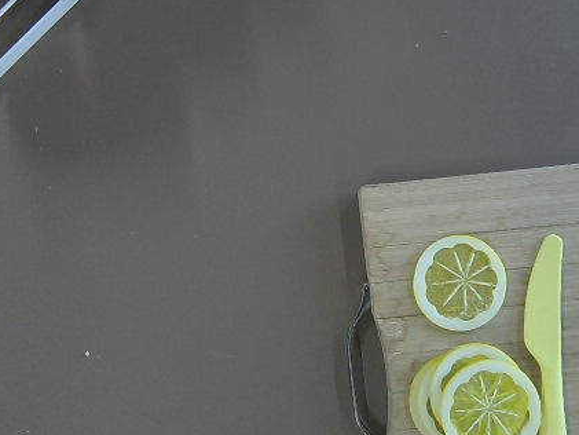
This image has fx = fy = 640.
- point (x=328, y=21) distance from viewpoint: 438 mm
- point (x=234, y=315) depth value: 419 mm
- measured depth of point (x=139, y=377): 418 mm
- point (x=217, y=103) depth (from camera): 434 mm
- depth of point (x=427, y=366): 391 mm
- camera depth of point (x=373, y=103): 430 mm
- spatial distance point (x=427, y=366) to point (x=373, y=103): 174 mm
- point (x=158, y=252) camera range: 425 mm
